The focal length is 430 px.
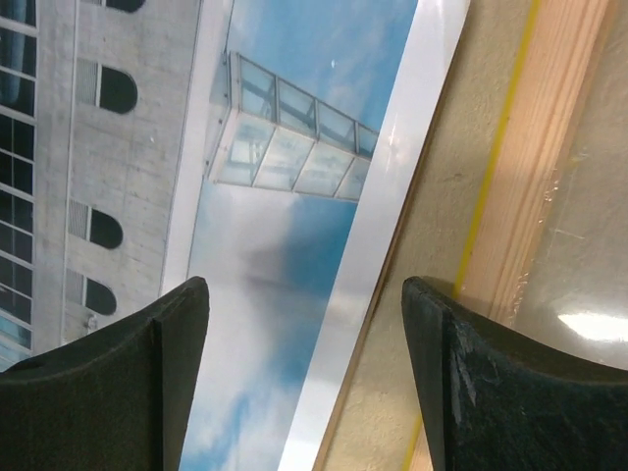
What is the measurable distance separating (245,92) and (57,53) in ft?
0.279

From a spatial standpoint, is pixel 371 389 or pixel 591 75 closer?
pixel 591 75

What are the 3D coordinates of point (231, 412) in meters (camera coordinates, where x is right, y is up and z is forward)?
(-0.038, -0.082, 0.194)

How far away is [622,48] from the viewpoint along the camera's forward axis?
117 millimetres

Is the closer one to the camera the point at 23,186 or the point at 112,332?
the point at 112,332

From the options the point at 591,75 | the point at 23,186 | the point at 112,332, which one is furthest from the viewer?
the point at 23,186

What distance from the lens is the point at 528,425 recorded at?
0.065 meters

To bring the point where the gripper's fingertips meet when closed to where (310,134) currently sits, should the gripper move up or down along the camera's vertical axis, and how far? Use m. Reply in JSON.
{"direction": "up", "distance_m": 0.053}

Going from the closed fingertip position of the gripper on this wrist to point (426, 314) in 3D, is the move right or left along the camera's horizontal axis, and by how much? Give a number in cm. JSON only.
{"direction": "right", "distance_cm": 3.5}

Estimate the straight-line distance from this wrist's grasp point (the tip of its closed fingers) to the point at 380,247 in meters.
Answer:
0.030

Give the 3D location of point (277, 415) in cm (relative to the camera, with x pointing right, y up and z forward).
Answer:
(-1.6, -7.9, 18.6)

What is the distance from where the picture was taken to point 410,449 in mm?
170

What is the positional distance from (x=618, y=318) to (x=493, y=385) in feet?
0.280

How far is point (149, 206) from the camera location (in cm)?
17.8

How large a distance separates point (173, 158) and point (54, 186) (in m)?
0.066

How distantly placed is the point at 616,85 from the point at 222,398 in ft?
0.616

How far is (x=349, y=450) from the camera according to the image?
0.179 m

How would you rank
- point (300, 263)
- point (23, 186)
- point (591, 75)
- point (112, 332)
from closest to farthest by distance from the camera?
point (112, 332) → point (591, 75) → point (300, 263) → point (23, 186)

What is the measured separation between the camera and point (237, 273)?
0.173 metres

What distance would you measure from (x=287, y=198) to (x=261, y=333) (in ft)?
0.193

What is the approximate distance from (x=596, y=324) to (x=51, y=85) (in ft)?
0.734

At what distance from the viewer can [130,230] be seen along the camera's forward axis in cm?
18.4

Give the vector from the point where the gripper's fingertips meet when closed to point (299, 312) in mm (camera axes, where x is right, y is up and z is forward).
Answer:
(-3, -13, 19)

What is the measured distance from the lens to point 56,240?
7.85 inches

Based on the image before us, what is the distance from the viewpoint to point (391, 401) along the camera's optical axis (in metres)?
0.167

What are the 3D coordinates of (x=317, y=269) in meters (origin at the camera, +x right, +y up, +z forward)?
(0.001, -0.013, 0.161)

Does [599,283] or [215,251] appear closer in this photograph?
[599,283]
